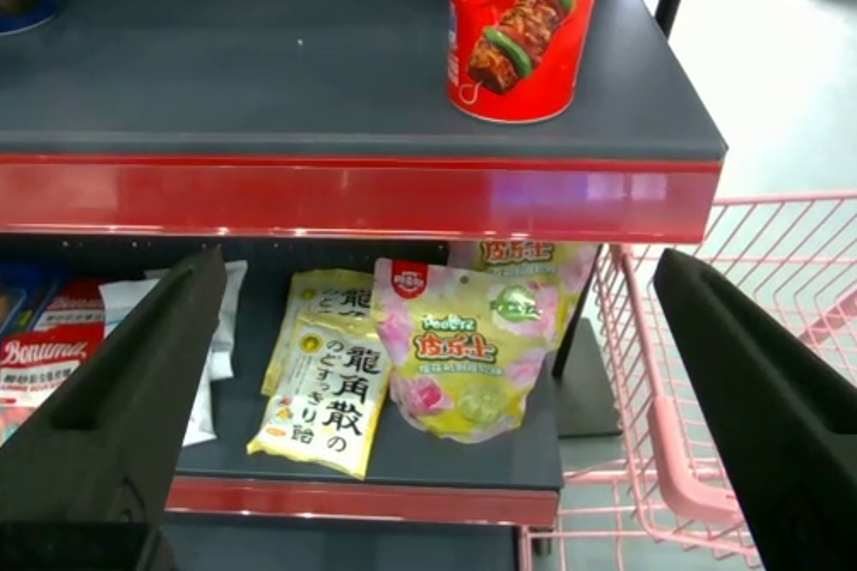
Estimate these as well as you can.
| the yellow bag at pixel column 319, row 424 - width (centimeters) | 12.4 |
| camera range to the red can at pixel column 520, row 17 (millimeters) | 237 |
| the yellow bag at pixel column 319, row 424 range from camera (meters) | 0.618 |
